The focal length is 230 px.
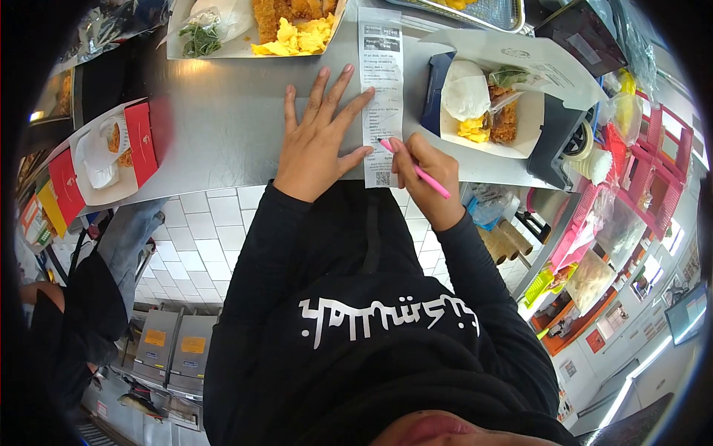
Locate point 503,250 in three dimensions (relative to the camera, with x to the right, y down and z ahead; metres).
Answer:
(0.884, 0.135, 1.266)

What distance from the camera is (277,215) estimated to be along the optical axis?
0.250 meters

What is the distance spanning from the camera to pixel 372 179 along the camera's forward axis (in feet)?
1.082

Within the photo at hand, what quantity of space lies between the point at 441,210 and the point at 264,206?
20.9 cm

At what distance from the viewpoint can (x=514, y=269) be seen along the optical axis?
236.1 cm

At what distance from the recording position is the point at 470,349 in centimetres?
19.7

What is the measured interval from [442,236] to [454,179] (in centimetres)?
9.2

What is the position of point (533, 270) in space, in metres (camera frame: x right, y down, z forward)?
(0.729, 0.176, 0.785)

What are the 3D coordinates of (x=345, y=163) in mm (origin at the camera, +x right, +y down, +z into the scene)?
(-24, -82, 275)

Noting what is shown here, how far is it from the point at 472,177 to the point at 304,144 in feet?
0.931

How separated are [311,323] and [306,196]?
13.6cm

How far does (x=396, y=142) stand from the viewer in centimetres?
23.0

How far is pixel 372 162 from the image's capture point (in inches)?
12.37

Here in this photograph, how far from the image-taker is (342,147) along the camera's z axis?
0.962 ft

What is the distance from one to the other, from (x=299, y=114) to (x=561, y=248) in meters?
0.950

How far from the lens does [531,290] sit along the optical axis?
2.487ft

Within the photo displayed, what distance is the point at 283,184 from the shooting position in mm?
238
